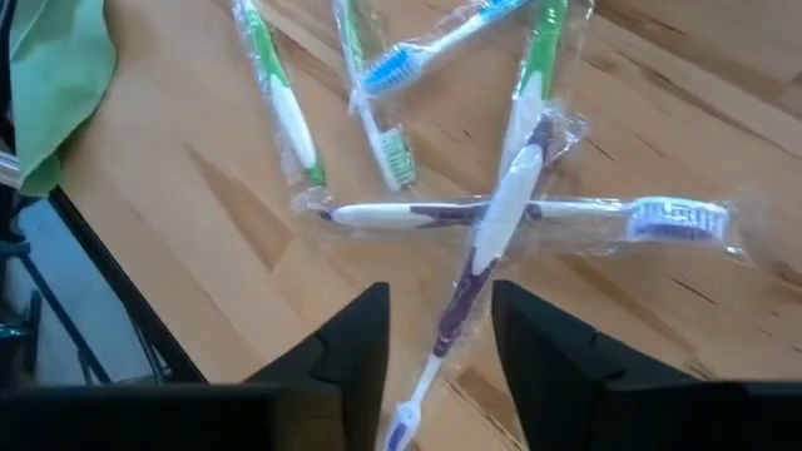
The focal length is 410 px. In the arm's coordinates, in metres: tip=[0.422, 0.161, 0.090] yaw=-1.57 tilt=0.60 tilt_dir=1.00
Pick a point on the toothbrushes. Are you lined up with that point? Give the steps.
Toothbrushes: at (503, 214)
Where the gripper would land if lowered vertically: (528, 257)
Gap right in the picture ≈ -0.007 m
Gap up in the picture ≈ 0.020 m
Picture right, in the arm's axes = (cos(yaw), sin(yaw)) = (cos(-1.57), sin(-1.57)) = (0.001, -1.000)
Picture up, in the arm's axes = (-sin(yaw), cos(yaw)) = (1.000, 0.001)
Move = gap right * picture right + gap up * picture up = -0.007 * (0.001, -1.000) + 0.020 * (1.000, 0.001) = (0.020, 0.007) m
Goal = tip + move = (0.422, 0.161) + (0.020, 0.007) = (0.442, 0.168) m
Length of the move = sqrt(0.020^2 + 0.007^2) = 0.021 m
Lined up (within 0.02 m)? 0.021 >= 0.02, so no
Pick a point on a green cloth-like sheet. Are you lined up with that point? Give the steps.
Green cloth-like sheet: at (57, 75)
Where the gripper would land if lowered vertically: (528, 257)
Gap right in the picture ≈ -0.380 m
Gap up in the picture ≈ 0.129 m
Picture right, in the arm's axes = (cos(yaw), sin(yaw)) = (cos(-1.57), sin(-1.57)) = (0.001, -1.000)
Picture up, in the arm's axes = (-sin(yaw), cos(yaw)) = (1.000, 0.001)
Move = gap right * picture right + gap up * picture up = -0.380 * (0.001, -1.000) + 0.129 * (1.000, 0.001) = (0.129, 0.380) m
Goal = tip + move = (0.422, 0.161) + (0.129, 0.380) = (0.551, 0.541) m
Length of the move = sqrt(0.129^2 + 0.380^2) = 0.401 m
Lined up (within 0.02 m)? 0.401 >= 0.02, so no
